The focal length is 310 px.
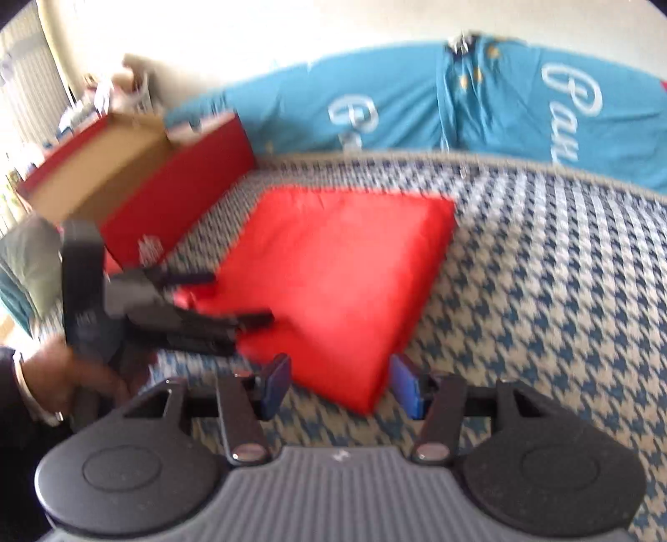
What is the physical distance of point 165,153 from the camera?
1.876 ft

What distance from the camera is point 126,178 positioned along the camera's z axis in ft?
1.63

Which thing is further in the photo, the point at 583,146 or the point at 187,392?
the point at 583,146

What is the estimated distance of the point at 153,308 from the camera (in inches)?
7.77

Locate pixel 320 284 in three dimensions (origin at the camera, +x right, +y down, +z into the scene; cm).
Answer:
(-1.8, -0.2, 25.9)

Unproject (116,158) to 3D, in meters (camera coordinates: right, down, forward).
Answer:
(-0.470, -0.269, 0.480)

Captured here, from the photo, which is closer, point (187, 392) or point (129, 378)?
point (187, 392)

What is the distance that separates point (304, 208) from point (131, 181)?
459mm

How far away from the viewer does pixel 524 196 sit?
0.29 metres

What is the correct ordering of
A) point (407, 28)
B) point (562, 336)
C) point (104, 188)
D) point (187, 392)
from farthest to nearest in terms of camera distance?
point (104, 188) → point (407, 28) → point (562, 336) → point (187, 392)

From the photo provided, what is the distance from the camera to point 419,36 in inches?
14.13

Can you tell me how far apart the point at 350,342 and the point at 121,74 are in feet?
3.26

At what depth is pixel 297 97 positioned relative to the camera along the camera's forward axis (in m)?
0.45

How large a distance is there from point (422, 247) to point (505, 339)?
0.10 metres

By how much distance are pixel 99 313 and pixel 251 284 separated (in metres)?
0.15

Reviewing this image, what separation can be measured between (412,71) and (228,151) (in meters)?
0.33

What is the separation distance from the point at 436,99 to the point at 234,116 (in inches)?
13.55

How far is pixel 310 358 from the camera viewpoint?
8.65 inches

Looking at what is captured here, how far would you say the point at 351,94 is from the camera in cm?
40.7

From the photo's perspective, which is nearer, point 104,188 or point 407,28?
point 407,28

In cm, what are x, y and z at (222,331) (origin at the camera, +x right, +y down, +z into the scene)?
(-8.7, 3.3, 21.4)

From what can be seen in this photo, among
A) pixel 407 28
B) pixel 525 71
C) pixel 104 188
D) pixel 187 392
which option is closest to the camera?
pixel 187 392

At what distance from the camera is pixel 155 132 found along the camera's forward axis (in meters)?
0.55
